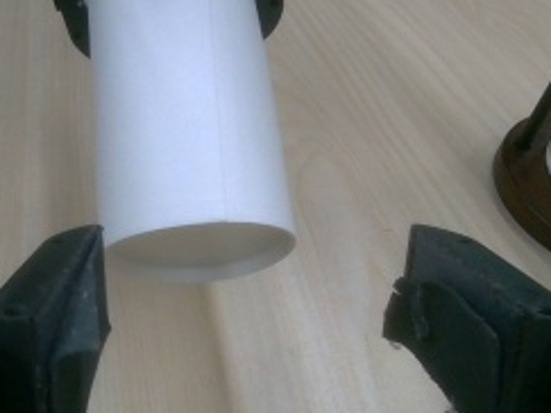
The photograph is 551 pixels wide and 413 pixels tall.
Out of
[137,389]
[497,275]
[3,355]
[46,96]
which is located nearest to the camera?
[3,355]

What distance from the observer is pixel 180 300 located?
197mm

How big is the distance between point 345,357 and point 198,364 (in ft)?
0.184

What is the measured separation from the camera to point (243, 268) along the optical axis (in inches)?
5.61

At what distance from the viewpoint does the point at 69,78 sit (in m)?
0.286

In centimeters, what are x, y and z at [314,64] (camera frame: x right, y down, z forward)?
(2.3, -8.8, 31.5)

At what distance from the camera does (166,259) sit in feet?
0.424

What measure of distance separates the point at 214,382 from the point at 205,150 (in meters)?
0.100

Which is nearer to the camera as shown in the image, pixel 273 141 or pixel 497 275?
pixel 497 275

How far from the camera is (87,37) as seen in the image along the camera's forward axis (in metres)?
0.163

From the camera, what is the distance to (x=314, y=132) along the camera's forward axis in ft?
0.896

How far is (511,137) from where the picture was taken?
0.267 meters

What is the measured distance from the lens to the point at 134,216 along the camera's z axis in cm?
10.9

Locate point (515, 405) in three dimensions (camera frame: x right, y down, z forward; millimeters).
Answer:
(34, 28, 74)

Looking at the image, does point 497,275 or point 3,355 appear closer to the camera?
point 3,355

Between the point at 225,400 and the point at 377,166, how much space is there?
14.2 centimetres

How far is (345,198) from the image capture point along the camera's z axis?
0.800ft

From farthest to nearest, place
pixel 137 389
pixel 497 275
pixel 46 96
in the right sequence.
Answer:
pixel 46 96 → pixel 137 389 → pixel 497 275

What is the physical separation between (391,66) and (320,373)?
208 millimetres

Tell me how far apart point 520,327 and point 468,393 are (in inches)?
0.66

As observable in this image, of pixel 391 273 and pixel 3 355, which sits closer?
pixel 3 355

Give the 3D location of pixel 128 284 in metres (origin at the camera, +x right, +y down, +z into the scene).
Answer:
(-0.062, 0.033, 0.199)

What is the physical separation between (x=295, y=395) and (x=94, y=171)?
0.144m
